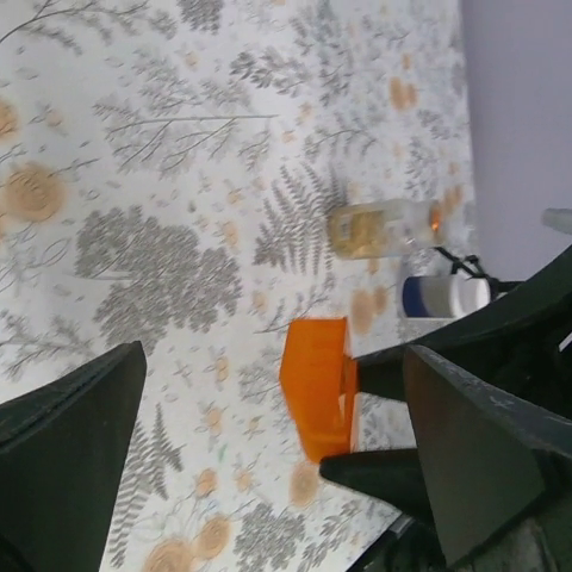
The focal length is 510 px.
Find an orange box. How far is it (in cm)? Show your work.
Pixel: (316, 366)
Endpoints: (318, 319), (318, 461)
Apparent size = 461 − 319 = 142 px
True size ≈ 5.6 cm
Depth = focal length × true size ÷ apparent size = 510 × 5.6 ÷ 142 = 20.1 cm
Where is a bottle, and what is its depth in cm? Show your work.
Pixel: (393, 227)
Endpoints: (329, 235), (442, 221)
Apparent size = √((442 − 329)² + (235 − 221)²) = 114 px
True size ≈ 9.9 cm
Depth = focal length × true size ÷ apparent size = 510 × 9.9 ÷ 114 = 44.3 cm
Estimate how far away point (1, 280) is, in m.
0.248
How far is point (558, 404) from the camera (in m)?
0.191
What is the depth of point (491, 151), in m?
0.798
